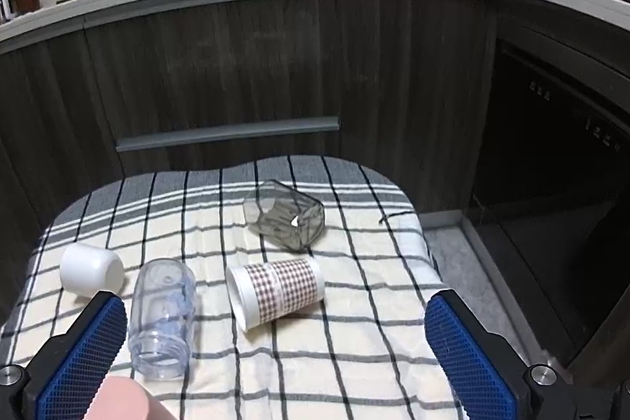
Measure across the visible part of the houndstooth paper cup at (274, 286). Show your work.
True size: about 5.7 cm
Edges: (267, 263), (284, 315)
Apparent size = sqrt((284 - 267)^2 + (315 - 263)^2) = 55 px
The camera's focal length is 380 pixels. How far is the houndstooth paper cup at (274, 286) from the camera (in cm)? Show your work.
Distance = focal length * true size / apparent size = 380 * 5.7 / 55 = 39.4 cm
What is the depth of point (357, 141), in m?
0.959
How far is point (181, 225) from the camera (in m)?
0.548
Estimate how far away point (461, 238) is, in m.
1.108
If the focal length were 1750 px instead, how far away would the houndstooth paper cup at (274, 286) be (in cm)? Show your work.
Distance = focal length * true size / apparent size = 1750 * 5.7 / 55 = 181.4 cm
